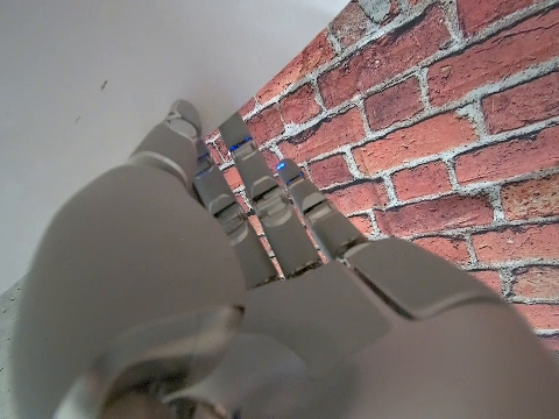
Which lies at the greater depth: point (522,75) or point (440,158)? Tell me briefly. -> Depth comparison of point (522,75) and point (440,158): the farther is point (440,158).
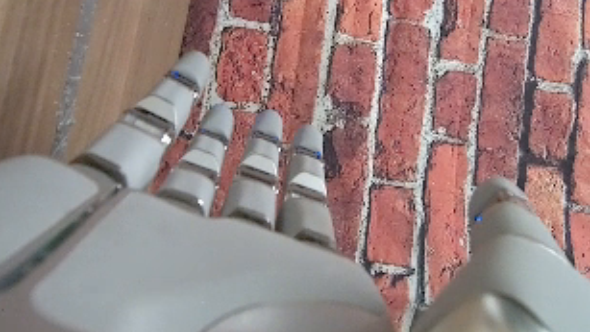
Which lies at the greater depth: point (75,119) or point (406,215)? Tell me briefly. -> Depth comparison of point (75,119) and point (406,215): the farther is point (406,215).
